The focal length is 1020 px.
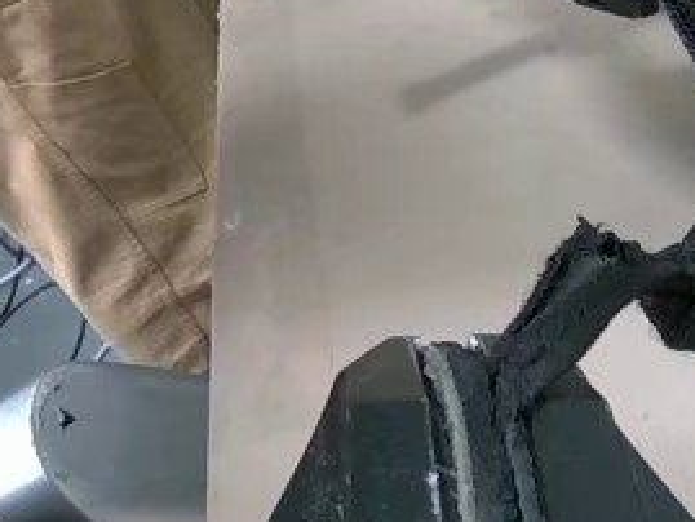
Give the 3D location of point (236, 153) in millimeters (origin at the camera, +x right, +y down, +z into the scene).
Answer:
(-33, -32, 303)

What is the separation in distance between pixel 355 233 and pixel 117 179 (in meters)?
0.61

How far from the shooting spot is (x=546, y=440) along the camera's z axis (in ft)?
0.24

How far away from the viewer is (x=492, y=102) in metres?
0.29

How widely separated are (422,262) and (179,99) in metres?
0.62

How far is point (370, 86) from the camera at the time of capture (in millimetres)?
309

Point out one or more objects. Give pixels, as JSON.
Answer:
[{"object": "black zipper pull cord", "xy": [670, 290]}]

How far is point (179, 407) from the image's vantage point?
1.560 feet

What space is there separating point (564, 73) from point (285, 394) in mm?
118

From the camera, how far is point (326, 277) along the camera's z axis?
0.27 metres

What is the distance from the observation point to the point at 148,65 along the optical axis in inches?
32.18

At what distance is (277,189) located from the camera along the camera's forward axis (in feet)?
0.96

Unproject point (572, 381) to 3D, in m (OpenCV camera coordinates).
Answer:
(0.017, 0.009, 0.079)

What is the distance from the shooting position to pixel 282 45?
33.3 centimetres

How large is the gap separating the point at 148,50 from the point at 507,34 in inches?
22.00
